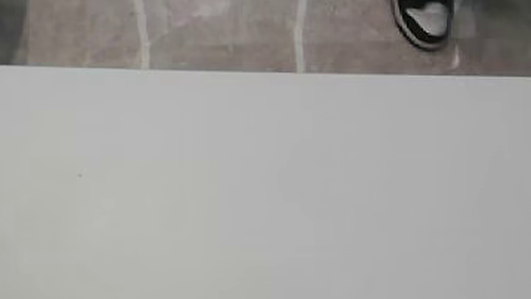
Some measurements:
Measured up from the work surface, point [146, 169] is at 0.0 inches.
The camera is 15.0 inches above the work surface.
